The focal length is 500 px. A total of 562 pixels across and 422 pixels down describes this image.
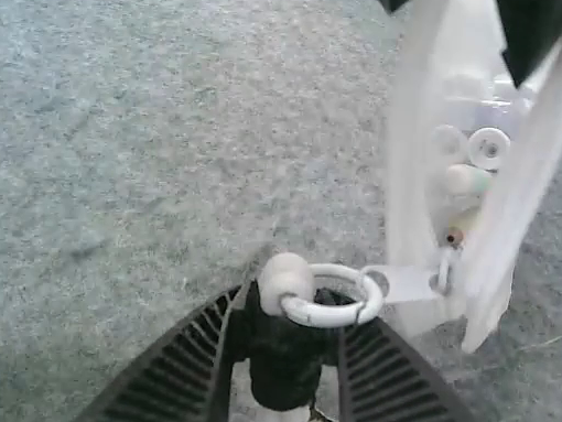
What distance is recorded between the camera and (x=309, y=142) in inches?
12.58

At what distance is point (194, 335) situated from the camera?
4.34 inches

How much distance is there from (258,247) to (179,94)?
121 mm

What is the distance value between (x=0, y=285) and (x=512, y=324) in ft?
0.843

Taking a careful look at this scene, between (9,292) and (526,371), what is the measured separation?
0.833 feet

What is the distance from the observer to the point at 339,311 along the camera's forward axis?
0.111 m

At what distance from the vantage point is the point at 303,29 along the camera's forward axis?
391 millimetres

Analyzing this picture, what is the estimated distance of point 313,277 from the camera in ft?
0.401

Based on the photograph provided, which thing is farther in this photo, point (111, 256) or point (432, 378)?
point (111, 256)

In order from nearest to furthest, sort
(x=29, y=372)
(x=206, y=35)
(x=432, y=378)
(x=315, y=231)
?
(x=432, y=378), (x=29, y=372), (x=315, y=231), (x=206, y=35)

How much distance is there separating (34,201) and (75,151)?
37 millimetres

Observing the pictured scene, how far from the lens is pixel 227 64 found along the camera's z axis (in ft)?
1.143

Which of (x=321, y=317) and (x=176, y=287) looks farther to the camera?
(x=176, y=287)

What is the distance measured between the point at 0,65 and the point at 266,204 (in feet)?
0.591

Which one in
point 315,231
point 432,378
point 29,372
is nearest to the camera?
point 432,378

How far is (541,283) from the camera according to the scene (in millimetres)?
288

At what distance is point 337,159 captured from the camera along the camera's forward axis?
0.316 metres

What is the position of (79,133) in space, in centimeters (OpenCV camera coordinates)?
(-11.3, -4.4, 29.0)

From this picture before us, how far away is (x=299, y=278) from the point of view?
0.383 feet

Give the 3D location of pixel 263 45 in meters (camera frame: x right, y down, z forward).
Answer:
(-0.013, -0.123, 0.369)

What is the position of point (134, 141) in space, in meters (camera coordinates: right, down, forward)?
(-0.084, -0.040, 0.294)

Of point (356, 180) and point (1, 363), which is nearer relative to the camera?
point (1, 363)

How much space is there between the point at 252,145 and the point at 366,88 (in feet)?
0.361
